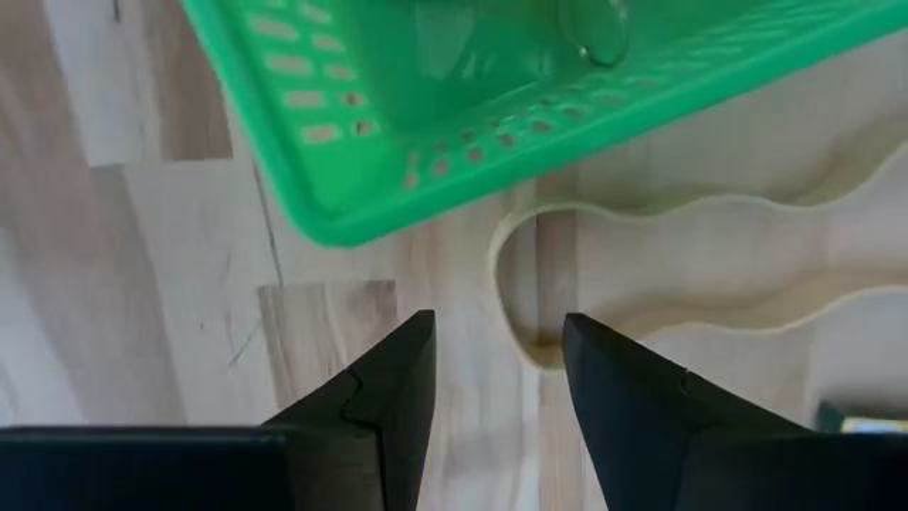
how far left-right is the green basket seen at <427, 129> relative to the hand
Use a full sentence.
The lateral shift required before the jaws line up with the green basket seen at <427, 129> is 1.8 centimeters left.
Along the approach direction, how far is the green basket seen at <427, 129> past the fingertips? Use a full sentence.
In the pointing direction, the distance still to close between the jaws and the green basket seen at <427, 129> is 3.6 centimeters.
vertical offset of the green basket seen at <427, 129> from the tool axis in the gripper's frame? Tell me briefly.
You'd move 4.5 centimeters up.
